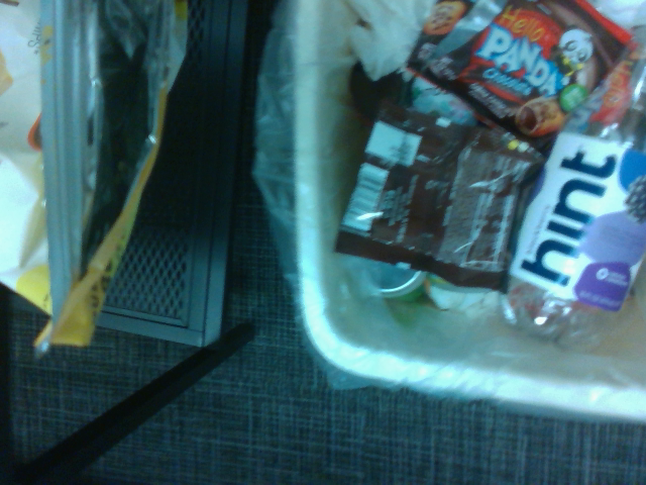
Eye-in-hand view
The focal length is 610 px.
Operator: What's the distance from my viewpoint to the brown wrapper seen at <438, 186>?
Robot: about 367 millimeters
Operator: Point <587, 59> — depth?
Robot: about 363 millimeters
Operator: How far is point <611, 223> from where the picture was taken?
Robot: about 345 millimeters
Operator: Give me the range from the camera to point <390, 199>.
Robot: about 363 millimeters
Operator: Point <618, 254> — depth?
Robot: about 348 millimeters
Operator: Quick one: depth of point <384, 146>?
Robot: about 355 millimeters
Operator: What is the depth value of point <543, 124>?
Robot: about 373 millimeters
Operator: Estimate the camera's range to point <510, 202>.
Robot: about 373 millimeters
